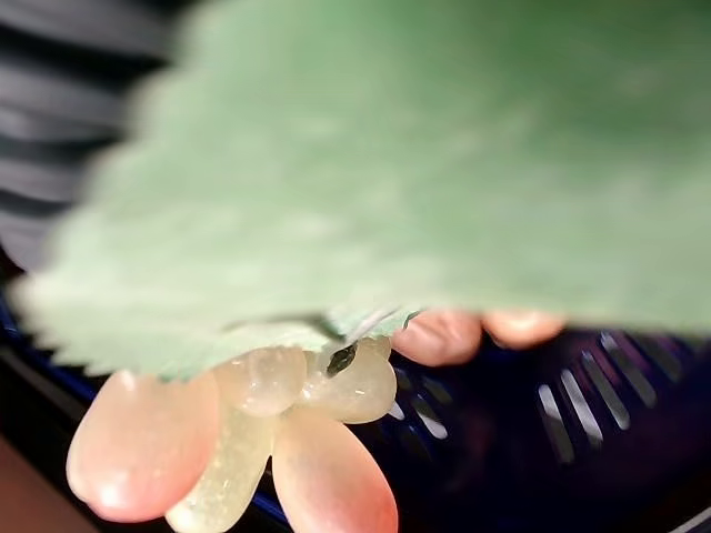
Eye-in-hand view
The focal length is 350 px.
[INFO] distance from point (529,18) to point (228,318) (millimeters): 64
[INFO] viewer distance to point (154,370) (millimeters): 77
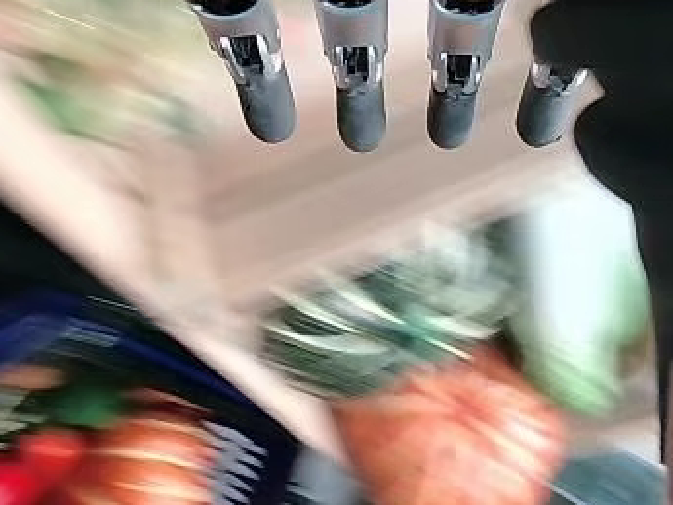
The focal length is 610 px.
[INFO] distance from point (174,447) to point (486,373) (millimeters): 328
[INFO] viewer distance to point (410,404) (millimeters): 572
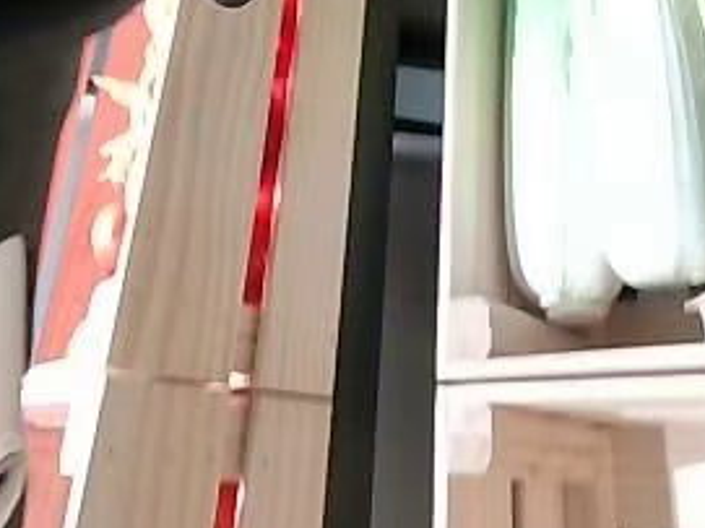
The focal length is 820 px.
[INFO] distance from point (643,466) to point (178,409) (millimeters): 279
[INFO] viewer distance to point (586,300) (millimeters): 434
